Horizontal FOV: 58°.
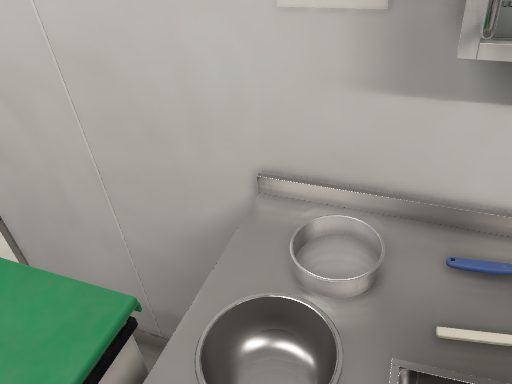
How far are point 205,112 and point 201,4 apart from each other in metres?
0.236

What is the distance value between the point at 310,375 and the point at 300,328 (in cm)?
7.2

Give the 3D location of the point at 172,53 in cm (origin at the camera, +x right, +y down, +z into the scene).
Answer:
(-17.3, -28.7, 96.7)

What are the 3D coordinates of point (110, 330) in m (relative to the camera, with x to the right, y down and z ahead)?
(-0.241, 0.229, 0.771)

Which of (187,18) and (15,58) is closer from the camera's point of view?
(187,18)

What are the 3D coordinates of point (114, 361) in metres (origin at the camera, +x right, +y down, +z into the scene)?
(-0.245, 0.293, 0.807)

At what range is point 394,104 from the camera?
84.9cm

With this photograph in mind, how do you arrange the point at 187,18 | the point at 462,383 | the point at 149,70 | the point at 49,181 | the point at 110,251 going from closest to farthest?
the point at 462,383 < the point at 187,18 < the point at 149,70 < the point at 49,181 < the point at 110,251

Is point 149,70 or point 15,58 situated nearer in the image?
point 149,70

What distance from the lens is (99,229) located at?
4.910 ft

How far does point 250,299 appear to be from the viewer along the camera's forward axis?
74.2 cm

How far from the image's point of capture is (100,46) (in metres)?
1.029

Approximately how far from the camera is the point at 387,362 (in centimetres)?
73.2

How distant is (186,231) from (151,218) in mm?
114

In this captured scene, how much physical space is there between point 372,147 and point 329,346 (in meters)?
0.408

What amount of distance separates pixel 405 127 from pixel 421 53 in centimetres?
14.5

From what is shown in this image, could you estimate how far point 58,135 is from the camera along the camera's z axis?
1280 mm

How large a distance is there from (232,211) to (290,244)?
341mm

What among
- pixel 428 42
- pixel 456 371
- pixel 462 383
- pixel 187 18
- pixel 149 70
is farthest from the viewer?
pixel 149 70

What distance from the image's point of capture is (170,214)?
1.306 metres

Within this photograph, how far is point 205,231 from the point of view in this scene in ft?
4.241

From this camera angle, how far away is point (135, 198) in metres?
1.322
